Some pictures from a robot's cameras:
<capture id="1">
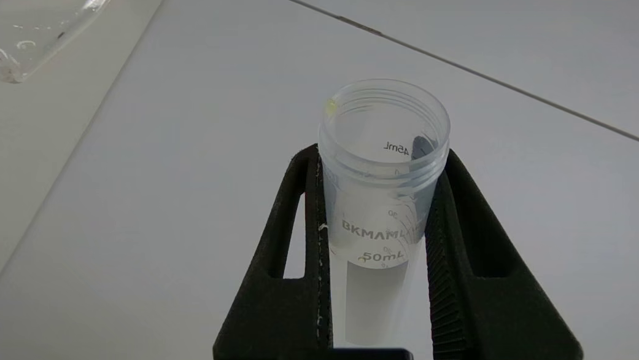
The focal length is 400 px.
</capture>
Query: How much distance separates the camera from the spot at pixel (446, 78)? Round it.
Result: 39 centimetres
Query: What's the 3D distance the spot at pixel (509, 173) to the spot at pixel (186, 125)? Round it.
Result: 30 centimetres
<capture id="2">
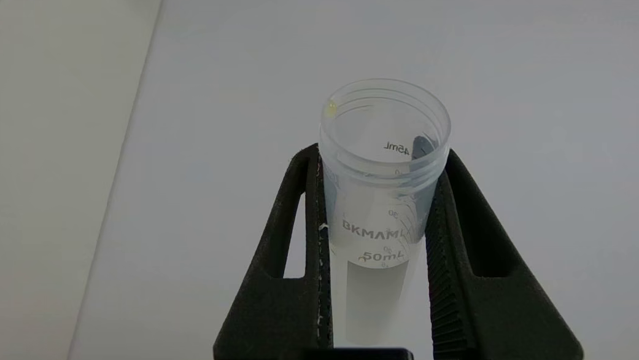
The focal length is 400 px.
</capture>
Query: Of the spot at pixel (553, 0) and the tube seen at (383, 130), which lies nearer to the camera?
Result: the tube seen at (383, 130)
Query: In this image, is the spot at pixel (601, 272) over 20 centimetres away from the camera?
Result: yes
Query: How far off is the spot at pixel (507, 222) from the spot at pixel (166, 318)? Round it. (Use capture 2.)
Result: 28 centimetres
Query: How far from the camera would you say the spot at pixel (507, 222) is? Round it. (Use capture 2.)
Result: 32 centimetres
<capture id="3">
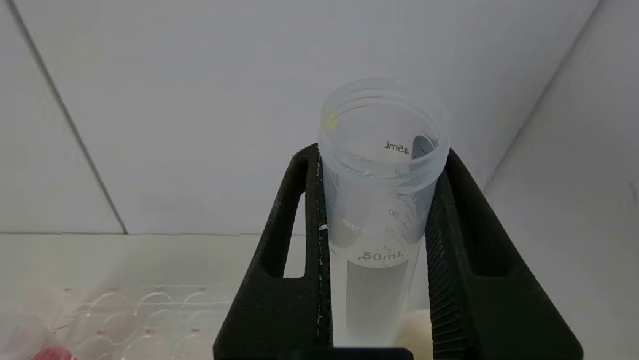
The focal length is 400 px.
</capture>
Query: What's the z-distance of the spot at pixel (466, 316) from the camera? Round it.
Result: 9 centimetres
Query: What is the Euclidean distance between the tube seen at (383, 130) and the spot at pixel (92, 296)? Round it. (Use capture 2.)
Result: 29 centimetres
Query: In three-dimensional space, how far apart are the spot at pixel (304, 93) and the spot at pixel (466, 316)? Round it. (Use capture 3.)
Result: 26 centimetres
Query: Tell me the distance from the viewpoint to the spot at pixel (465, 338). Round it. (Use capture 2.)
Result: 10 centimetres
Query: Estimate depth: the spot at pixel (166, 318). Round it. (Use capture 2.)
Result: 32 centimetres
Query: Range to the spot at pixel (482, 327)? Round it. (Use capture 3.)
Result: 9 centimetres
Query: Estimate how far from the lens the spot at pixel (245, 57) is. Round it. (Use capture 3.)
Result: 30 centimetres
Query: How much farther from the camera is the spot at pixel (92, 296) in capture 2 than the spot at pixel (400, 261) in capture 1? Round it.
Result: 17 centimetres
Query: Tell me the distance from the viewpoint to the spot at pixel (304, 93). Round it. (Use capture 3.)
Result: 32 centimetres
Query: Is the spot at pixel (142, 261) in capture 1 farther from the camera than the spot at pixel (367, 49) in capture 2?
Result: no
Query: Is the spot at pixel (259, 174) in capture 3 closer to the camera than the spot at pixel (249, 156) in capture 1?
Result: no
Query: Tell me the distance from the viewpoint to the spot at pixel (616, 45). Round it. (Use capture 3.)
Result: 27 centimetres
